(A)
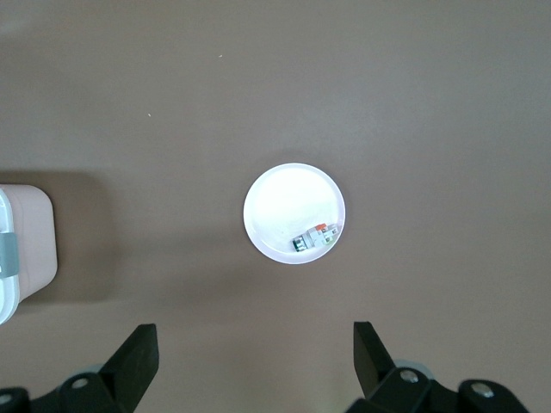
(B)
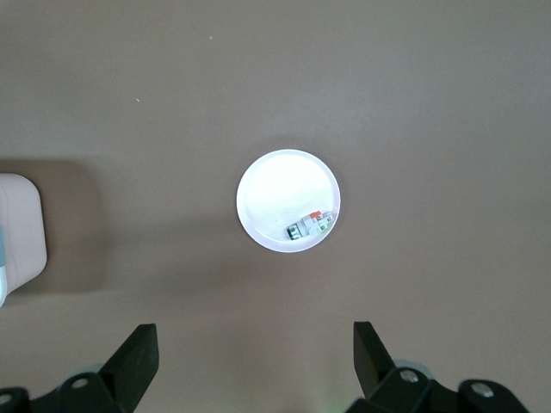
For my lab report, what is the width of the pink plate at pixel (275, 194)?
about 18.6 centimetres

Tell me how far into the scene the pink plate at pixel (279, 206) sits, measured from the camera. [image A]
about 61.7 centimetres

